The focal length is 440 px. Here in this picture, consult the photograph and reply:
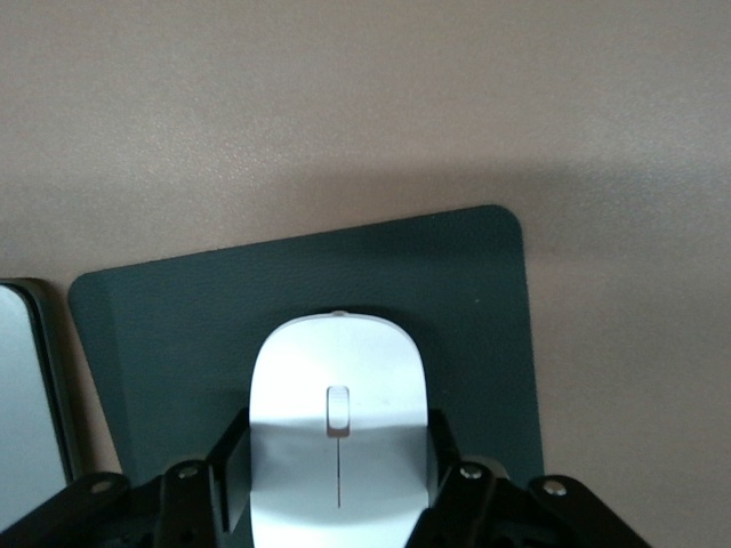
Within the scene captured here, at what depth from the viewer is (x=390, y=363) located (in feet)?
0.452

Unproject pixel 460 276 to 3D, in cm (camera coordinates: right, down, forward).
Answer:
(3.2, -0.1, 15.5)

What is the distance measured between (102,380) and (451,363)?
0.129 meters

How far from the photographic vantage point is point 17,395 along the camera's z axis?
0.151 metres

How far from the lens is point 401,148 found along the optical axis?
147 mm

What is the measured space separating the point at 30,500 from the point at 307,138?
165mm

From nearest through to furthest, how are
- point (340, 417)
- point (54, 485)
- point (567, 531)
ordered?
point (567, 531) → point (340, 417) → point (54, 485)

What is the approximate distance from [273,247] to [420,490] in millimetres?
93

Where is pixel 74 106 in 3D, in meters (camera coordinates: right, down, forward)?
(-0.097, -0.057, 0.144)

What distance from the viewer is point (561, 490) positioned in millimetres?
104

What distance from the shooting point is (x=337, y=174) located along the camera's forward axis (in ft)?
0.488

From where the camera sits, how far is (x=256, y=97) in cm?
14.4

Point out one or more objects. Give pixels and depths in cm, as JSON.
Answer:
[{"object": "white mouse", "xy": [339, 389], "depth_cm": 13.6}]

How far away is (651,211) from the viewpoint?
152 millimetres

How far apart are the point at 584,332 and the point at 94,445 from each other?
0.189m

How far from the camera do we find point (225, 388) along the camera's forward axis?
0.163 m

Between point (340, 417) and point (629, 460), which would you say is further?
point (629, 460)

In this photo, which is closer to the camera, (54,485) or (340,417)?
(340,417)
